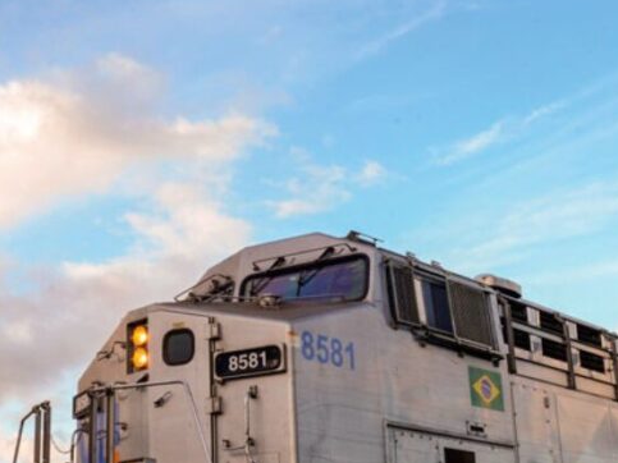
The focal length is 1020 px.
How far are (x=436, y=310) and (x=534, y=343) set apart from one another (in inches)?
70.4

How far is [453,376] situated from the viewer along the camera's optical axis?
8.84 meters

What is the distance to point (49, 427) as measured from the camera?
24.6ft

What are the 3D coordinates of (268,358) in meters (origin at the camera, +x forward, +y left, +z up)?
(7.29, 0.30, -0.92)

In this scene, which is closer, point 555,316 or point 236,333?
point 236,333

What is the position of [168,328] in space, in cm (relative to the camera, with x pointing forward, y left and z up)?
(768, 108, -74)

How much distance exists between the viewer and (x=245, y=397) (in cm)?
732

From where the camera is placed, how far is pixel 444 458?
27.8 ft

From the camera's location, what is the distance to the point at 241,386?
24.2 feet

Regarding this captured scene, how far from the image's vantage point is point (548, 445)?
384 inches

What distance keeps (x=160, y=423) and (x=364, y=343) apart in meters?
1.70

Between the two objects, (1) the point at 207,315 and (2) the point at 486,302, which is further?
(2) the point at 486,302

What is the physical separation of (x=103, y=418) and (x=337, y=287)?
2.18 metres

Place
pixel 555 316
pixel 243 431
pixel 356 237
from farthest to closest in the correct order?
pixel 555 316 → pixel 356 237 → pixel 243 431

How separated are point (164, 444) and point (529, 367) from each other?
403 centimetres

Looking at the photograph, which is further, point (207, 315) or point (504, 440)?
point (504, 440)

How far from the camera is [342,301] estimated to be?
820 cm

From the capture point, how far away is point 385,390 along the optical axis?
8.00 meters

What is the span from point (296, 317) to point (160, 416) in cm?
126

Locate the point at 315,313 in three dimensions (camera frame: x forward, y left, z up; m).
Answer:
(7.66, -0.04, -0.62)

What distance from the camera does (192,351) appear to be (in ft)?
24.8

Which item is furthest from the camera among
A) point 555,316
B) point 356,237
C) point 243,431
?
point 555,316

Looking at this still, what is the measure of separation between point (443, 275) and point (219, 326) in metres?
2.46
